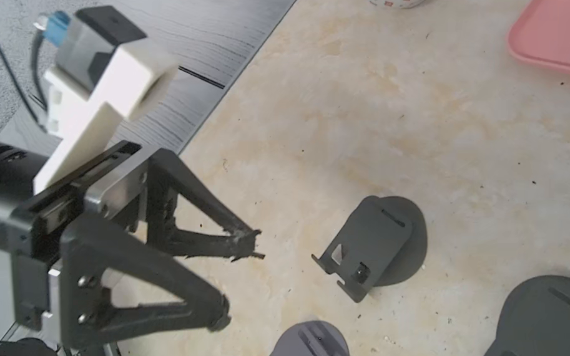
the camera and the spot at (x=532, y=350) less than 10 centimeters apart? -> Nope.
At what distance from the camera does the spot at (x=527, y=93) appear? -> Somewhere near 38.8 centimeters.
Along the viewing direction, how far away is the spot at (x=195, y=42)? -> About 67.5 centimeters from the camera.
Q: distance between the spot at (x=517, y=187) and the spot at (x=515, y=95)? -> 8.6 centimeters
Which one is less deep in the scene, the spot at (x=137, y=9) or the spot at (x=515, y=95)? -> That would be the spot at (x=515, y=95).
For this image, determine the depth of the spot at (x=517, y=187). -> That's 35.9 centimeters.
